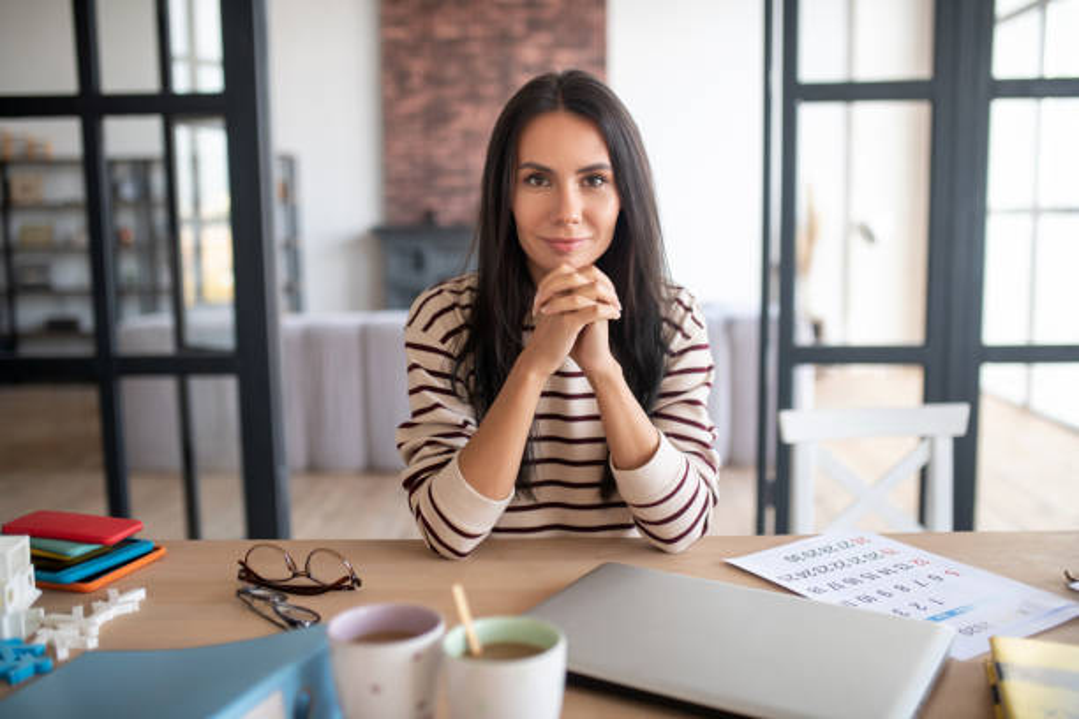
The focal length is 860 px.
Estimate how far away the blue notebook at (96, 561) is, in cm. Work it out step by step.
Edge pixels: (36, 579), (155, 546)
Actual size ≈ 13.3 cm
Apparent size = √((155 - 36)² + (579 - 546)²) = 123 px
Depth = focal length × actual size / apparent size = 860 × 13.3 / 123 = 93.0 cm
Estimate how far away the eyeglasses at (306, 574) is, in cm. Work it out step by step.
Edge pixels: (237, 569), (362, 579)
Actual size ≈ 13.5 cm
Apparent size = √((362 - 237)² + (579 - 569)²) = 125 px
Depth = focal length × actual size / apparent size = 860 × 13.5 / 125 = 92.9 cm
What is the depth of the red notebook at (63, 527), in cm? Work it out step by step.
Edge pixels: (9, 520), (137, 533)
Actual size ≈ 14.6 cm
Apparent size = √((137 - 9)² + (533 - 520)²) = 129 px
Depth = focal length × actual size / apparent size = 860 × 14.6 / 129 = 97.3 cm
